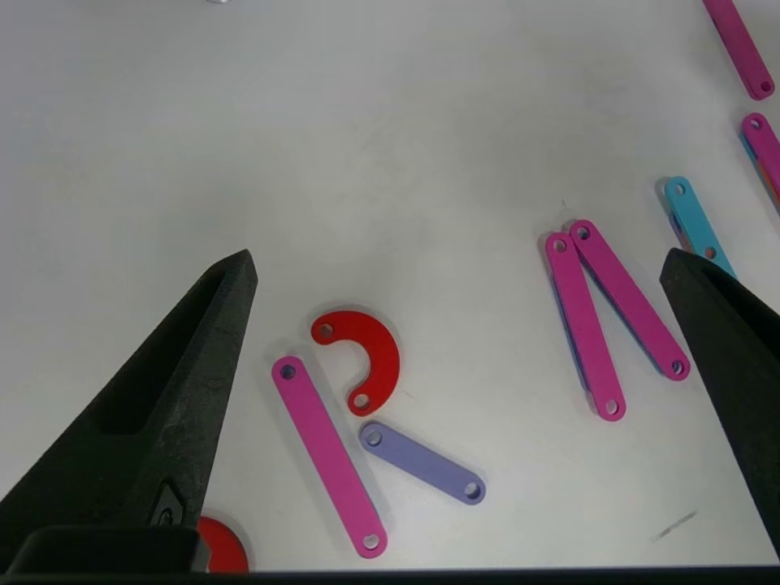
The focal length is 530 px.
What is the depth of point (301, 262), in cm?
33.8
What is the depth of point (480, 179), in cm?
36.3
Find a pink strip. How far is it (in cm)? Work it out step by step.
Position in the image: (295, 387)
Endpoints: (281, 358), (378, 555)
Size in pixels = sqrt((378 - 281)^2 + (555 - 358)^2) = 220 px
True size ≈ 13.1 cm
Depth = focal length * true size / size in pixels = 530 * 13.1 / 220 = 31.6 cm
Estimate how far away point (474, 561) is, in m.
0.327
